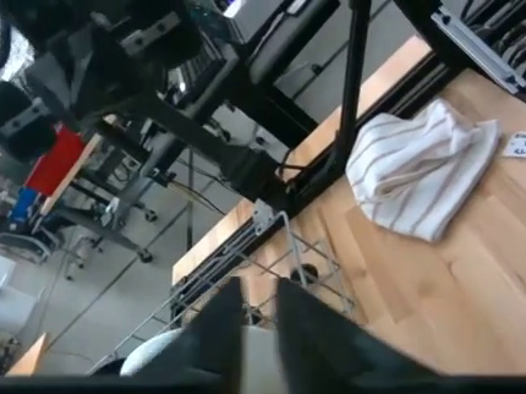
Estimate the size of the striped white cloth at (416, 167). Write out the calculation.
True span ≈ 18.4 cm
Endpoints: (392, 229), (443, 100)
Apparent span = √((443 − 392)² + (229 − 100)²) = 139 px
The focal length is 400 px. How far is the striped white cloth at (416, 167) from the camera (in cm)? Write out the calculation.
Distance = focal length × true span ÷ apparent span = 400 × 18.4 ÷ 139 = 52.9 cm
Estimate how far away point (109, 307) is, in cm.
362.6
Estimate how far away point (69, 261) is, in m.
5.16
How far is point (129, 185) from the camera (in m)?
3.84
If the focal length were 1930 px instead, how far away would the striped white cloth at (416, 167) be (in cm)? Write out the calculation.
Distance = focal length × true span ÷ apparent span = 1930 × 18.4 ÷ 139 = 255.5 cm
